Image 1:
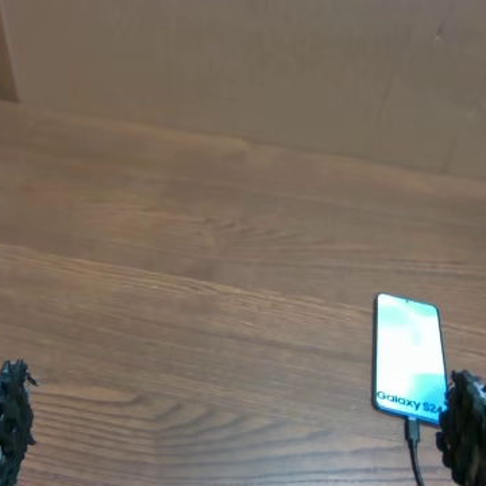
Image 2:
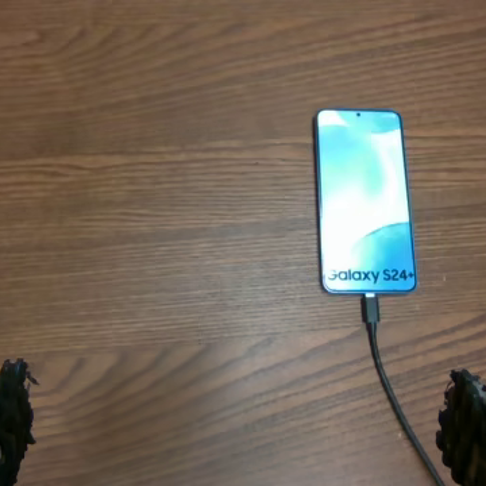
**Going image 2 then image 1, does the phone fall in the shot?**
yes

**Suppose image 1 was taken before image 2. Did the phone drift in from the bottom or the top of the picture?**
the bottom

